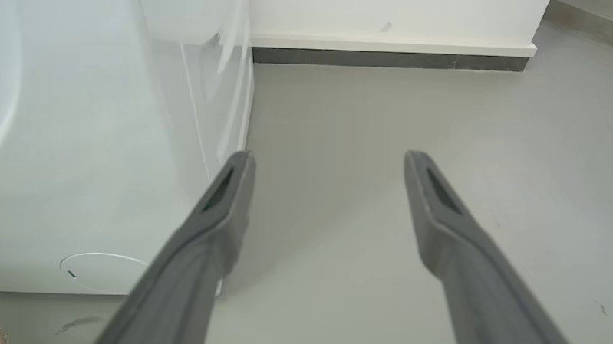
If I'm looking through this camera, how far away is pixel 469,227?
approx. 0.082 metres
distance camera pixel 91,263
approx. 0.436 metres
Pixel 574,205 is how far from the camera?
approx. 0.642 metres
